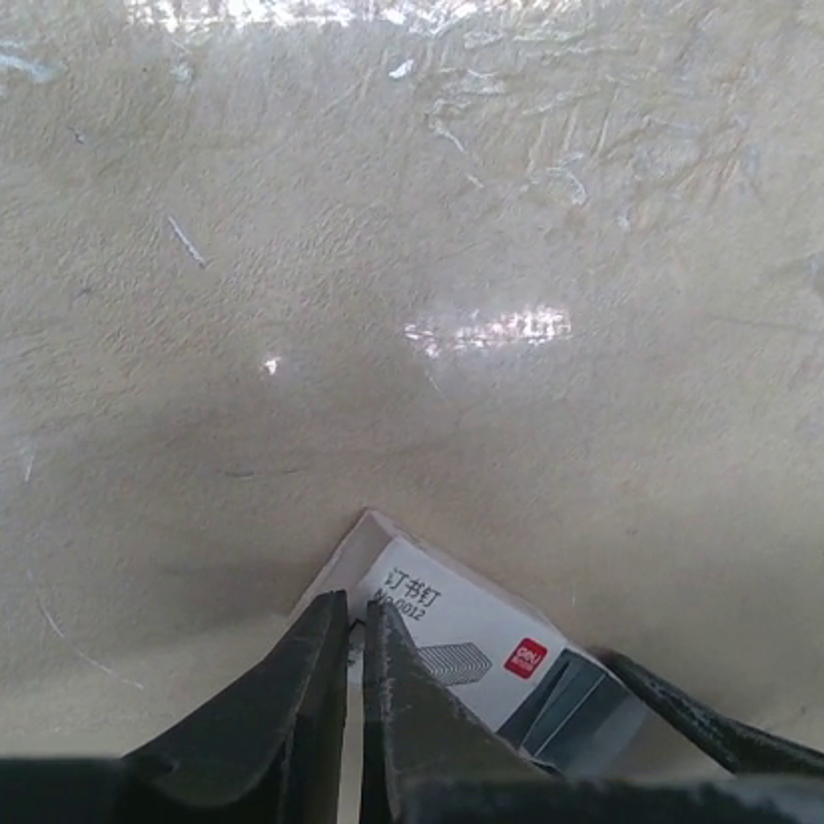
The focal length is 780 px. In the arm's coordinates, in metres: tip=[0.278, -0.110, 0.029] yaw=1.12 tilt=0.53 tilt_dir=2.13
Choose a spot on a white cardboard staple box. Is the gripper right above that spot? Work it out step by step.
White cardboard staple box: pixel (539, 693)
Spot straight below the gripper: (336, 574)
Gap right in the picture ≈ 0.043 m
Gap up in the picture ≈ -0.030 m
Picture right, in the arm's axes = (cos(yaw), sin(yaw)) = (cos(1.12), sin(1.12)) = (0.436, 0.900)
Picture up, in the arm's axes = (-sin(yaw), cos(yaw)) = (-0.900, 0.436)
Move = gap right · picture right + gap up · picture up = 0.043 · (0.436, 0.900) + (-0.030) · (-0.900, 0.436) = (0.046, 0.026) m
Target = tip + move = (0.278, -0.110) + (0.046, 0.026) = (0.324, -0.084) m
Length of the move = √(0.046² + 0.026²) = 0.053 m
Lined up (within 0.02 m)? 0.053 ≥ 0.02, so no
